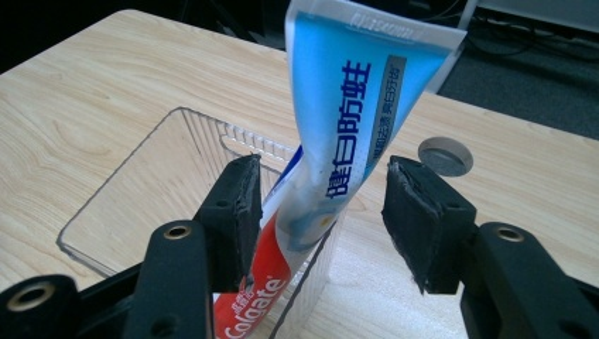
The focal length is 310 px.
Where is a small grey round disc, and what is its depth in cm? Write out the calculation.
Location: (445, 156)
Endpoints: (425, 140), (466, 172)
Apparent size = sqrt((466 - 425)^2 + (172 - 140)^2) = 52 px
True size ≈ 4.9 cm
Depth = focal length * true size / apparent size = 310 * 4.9 / 52 = 29.2 cm
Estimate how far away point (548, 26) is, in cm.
150.8
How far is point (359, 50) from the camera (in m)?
0.086
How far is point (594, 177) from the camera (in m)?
0.268
